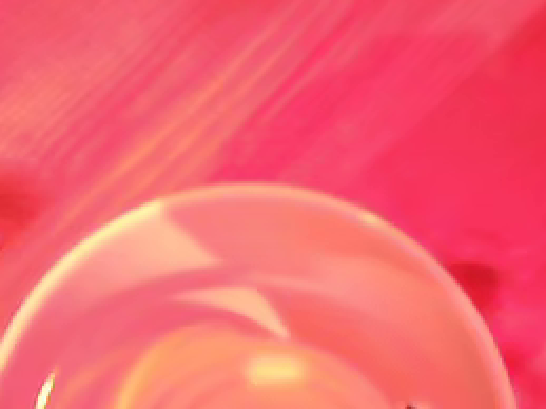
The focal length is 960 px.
Find the distance between the spot at x=91, y=374 and the camera. Roughly is fine. -> approx. 15 cm
Tell me: the spot at x=192, y=291 or the spot at x=1, y=289, which is nearer the camera? -> the spot at x=192, y=291
Estimate how far from the lens the spot at x=433, y=338 is. Roughly is fine. -> approx. 15 cm
how far away is the spot at x=1, y=289 from the spot at x=294, y=306
Roughly is fine. -> approx. 9 cm
What is the depth value of the spot at x=300, y=266? Roughly is fine. -> approx. 15 cm
Estimate the distance between the camera and the spot at x=171, y=203. Roughly is fine. -> approx. 15 cm
Estimate how far the spot at x=300, y=266 lies from the spot at x=91, y=374 in the physical scene. Roughly is fine. -> approx. 4 cm
